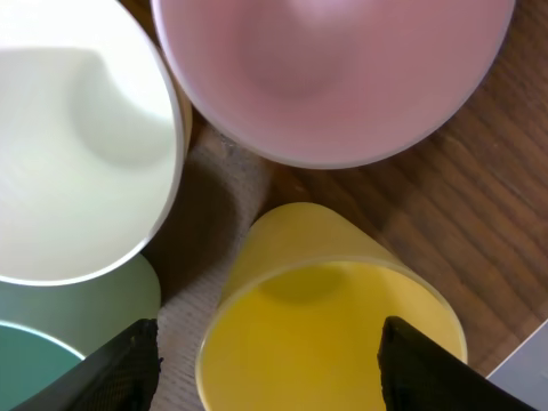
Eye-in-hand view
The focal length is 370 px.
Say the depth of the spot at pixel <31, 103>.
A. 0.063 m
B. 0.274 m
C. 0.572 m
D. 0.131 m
D. 0.131 m
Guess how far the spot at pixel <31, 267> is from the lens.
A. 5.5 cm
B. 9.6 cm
B. 9.6 cm
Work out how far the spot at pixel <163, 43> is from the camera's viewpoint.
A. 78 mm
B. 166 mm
A. 78 mm
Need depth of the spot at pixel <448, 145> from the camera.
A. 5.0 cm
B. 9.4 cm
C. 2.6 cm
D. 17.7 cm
D. 17.7 cm
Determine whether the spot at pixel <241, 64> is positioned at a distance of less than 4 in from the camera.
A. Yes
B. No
B. No
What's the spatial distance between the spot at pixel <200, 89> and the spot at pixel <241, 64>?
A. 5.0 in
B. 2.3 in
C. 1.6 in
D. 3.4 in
D. 3.4 in
